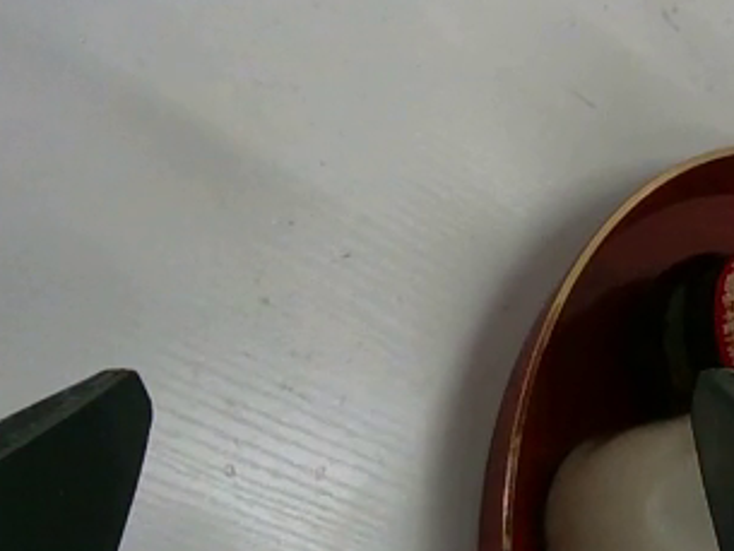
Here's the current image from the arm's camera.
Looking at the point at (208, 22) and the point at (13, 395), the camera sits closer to the point at (13, 395).
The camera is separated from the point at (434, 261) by twenty-eight centimetres.
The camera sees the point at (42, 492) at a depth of twelve centimetres.
